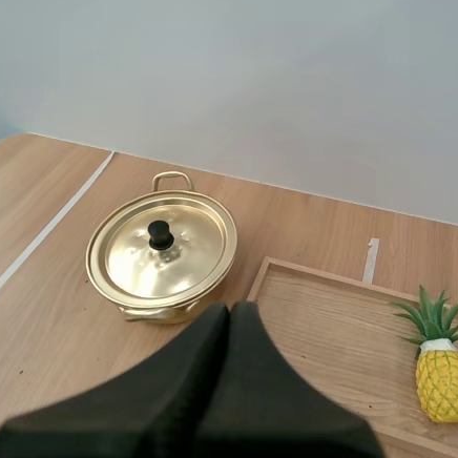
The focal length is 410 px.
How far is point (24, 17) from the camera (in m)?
0.536
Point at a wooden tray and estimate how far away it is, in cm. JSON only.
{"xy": [334, 327], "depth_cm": 46.5}
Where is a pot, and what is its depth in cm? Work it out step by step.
Position in the image: (160, 255)
Edge pixels: (116, 303), (217, 202)
Size in pixels = √((217 − 116)² + (303 − 202)²) = 143 px
Actual size ≈ 16.5 cm
Distance = focal length × actual size / size in pixels = 410 × 16.5 / 143 = 47.3 cm
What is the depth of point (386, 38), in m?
0.421
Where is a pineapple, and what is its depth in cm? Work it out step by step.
Position in the image: (451, 394)
Edge pixels: (430, 300), (455, 421)
Size in pixels = √((455 − 430)² + (421 − 300)²) = 124 px
Actual size ≈ 11.6 cm
Distance = focal length × actual size / size in pixels = 410 × 11.6 / 124 = 38.4 cm
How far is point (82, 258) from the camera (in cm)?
53.9
